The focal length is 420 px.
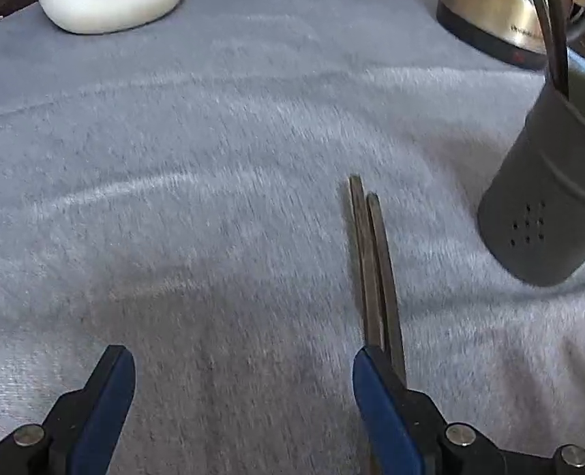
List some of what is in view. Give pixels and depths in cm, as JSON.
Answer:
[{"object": "grey tablecloth", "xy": [140, 221], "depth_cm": 20.1}, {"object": "grey perforated holder", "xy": [562, 201], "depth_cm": 16.4}]

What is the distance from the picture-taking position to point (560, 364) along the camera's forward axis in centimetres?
17.8

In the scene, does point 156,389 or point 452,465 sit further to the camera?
point 156,389

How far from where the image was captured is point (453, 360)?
0.573 feet

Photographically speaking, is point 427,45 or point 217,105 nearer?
point 217,105

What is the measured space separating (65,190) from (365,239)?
0.165 metres

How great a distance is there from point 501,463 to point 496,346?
12.8 cm

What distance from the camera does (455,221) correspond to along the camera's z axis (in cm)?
22.7

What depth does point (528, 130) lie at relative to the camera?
179 mm

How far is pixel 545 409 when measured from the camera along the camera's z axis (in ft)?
0.535

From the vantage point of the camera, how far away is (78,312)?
16.6 cm

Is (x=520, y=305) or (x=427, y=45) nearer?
(x=520, y=305)

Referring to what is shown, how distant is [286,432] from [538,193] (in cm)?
15.5

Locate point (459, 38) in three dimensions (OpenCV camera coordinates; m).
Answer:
(0.190, -0.218, 0.401)

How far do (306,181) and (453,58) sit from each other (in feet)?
0.818

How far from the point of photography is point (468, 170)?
0.842ft

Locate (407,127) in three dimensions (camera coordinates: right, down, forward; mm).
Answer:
(81, -75, 276)

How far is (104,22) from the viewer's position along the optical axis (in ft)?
1.039
